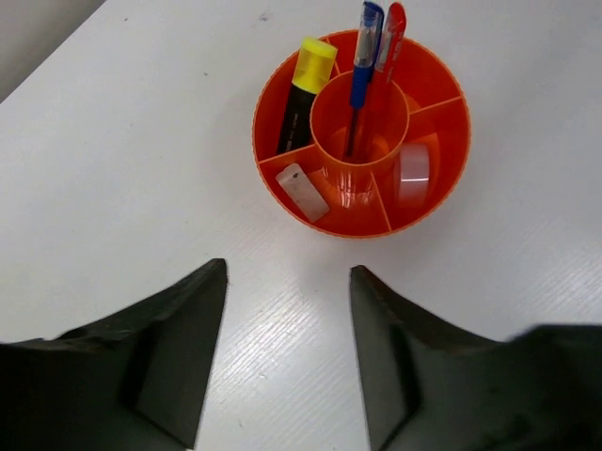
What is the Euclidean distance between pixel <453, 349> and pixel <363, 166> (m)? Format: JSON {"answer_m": 0.179}
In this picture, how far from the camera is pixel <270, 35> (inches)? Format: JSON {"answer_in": 14.5}
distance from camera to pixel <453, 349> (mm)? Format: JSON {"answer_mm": 61}
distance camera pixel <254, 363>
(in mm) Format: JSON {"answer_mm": 342}
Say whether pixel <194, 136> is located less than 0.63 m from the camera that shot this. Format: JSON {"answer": true}
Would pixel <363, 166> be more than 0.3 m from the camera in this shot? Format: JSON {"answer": false}
